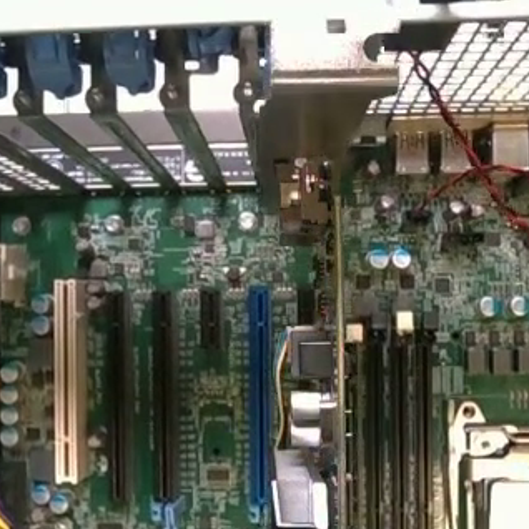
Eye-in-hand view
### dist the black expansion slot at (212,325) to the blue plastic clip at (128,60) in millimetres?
Around 133 mm.

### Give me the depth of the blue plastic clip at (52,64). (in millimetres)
Its depth is about 165 mm.

